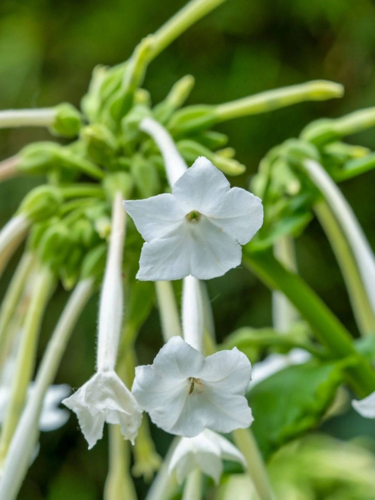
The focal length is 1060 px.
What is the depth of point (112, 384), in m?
0.262
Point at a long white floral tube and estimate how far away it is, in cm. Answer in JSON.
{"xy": [112, 293], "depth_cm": 29.2}
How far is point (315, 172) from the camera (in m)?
0.344
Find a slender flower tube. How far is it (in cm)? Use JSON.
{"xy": [107, 381], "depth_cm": 26.2}
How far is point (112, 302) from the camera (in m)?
0.290
